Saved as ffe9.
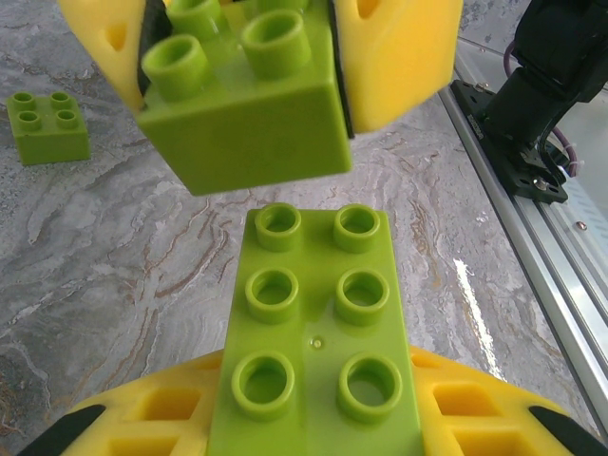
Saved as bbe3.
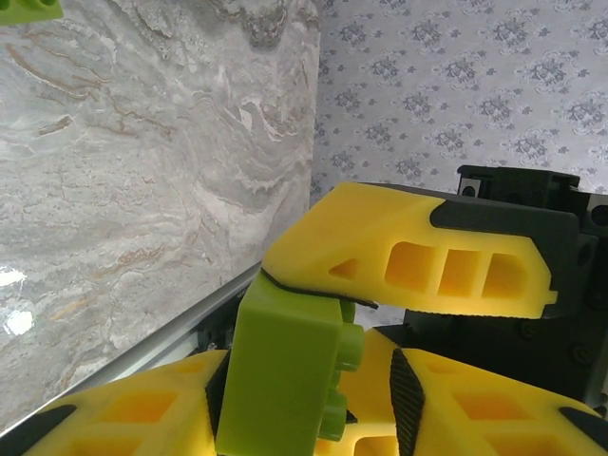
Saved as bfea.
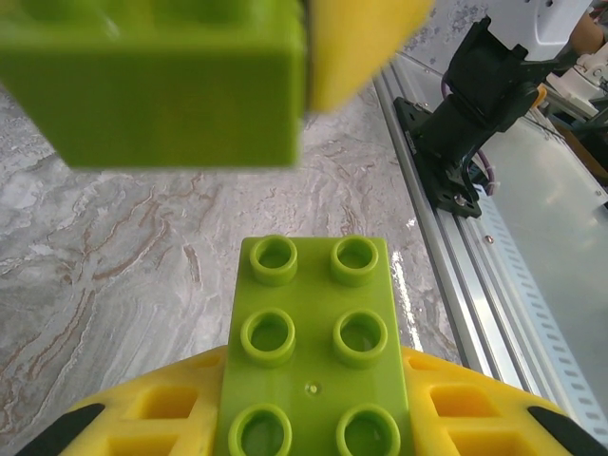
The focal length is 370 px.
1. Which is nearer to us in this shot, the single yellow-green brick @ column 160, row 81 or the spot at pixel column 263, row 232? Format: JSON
{"answer": "single yellow-green brick @ column 160, row 81"}
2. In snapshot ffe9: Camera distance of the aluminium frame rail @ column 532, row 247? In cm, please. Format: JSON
{"answer_cm": 29.9}
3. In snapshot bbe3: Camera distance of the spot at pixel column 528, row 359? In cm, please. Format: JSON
{"answer_cm": 11.2}
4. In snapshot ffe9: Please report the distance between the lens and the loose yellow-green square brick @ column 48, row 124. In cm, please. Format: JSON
{"answer_cm": 18.9}
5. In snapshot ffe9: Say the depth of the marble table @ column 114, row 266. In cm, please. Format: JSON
{"answer_cm": 17.2}
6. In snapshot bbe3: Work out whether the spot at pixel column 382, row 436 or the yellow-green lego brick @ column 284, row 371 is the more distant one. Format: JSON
{"answer": "spot at pixel column 382, row 436"}
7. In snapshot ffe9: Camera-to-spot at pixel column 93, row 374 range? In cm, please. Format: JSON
{"answer_cm": 14.1}
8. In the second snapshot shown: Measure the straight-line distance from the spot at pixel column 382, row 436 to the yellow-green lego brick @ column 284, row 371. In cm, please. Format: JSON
{"answer_cm": 4.4}
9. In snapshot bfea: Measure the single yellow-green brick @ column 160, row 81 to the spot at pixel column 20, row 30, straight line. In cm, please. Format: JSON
{"answer_cm": 1.4}
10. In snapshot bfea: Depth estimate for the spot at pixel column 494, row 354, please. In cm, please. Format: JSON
{"answer_cm": 28.9}
